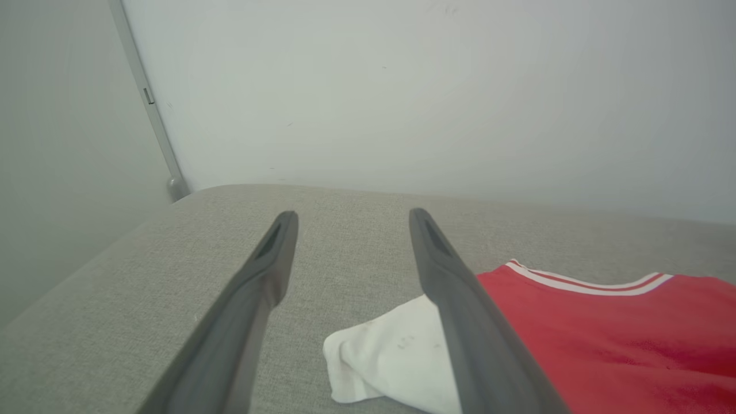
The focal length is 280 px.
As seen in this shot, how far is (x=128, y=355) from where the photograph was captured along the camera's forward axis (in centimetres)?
20.3

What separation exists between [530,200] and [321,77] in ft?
1.640

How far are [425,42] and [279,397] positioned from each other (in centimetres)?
53.4

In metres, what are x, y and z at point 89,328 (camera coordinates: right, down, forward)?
(-0.233, 0.110, 0.224)

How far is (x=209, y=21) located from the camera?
1.765ft

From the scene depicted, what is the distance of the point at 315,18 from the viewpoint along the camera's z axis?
1.651ft

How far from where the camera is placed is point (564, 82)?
18.77 inches

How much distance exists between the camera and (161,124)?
668 millimetres

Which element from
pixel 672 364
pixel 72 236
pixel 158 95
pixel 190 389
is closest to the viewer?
pixel 190 389

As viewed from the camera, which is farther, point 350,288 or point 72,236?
point 72,236

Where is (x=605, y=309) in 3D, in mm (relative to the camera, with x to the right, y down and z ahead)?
(197, 92, 223)

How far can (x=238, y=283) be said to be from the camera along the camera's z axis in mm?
72

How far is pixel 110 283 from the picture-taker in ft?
0.886

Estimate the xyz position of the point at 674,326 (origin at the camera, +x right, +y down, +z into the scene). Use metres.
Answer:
(0.236, 0.099, 0.201)

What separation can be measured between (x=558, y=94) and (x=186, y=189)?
0.885 m

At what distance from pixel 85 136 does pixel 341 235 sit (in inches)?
21.72

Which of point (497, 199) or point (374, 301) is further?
point (497, 199)

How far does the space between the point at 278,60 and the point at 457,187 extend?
45.0 centimetres

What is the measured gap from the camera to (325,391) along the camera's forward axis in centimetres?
18.1

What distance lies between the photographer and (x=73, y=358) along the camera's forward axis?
7.91 inches

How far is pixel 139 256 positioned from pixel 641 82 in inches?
30.67

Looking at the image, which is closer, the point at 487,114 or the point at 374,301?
the point at 374,301

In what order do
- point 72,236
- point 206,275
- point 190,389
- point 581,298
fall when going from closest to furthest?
point 190,389, point 581,298, point 206,275, point 72,236
